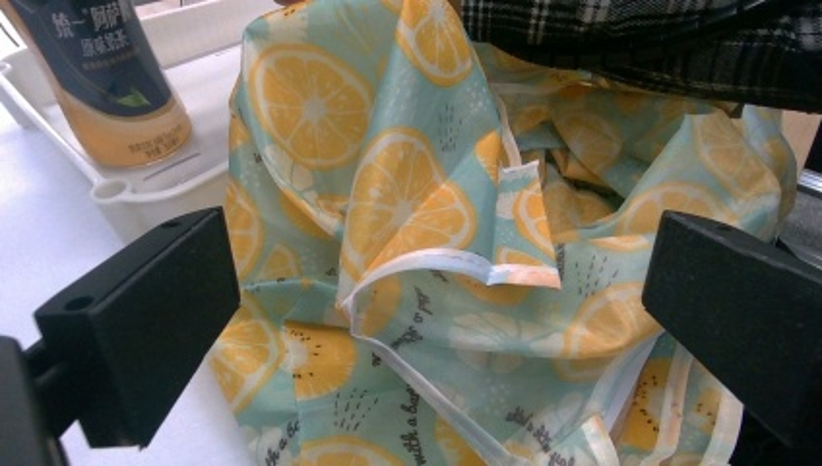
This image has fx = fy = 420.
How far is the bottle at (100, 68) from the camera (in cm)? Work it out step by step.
True span: about 5.5 cm
Endpoints: (54, 96), (147, 41)
Span in the image = sqrt((147 - 54)^2 + (96 - 41)^2) = 108 px
Distance = focal length * true span / span in the image = 420 * 5.5 / 108 = 21.4 cm
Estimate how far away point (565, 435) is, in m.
0.141
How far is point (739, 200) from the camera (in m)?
0.164
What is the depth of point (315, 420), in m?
0.137
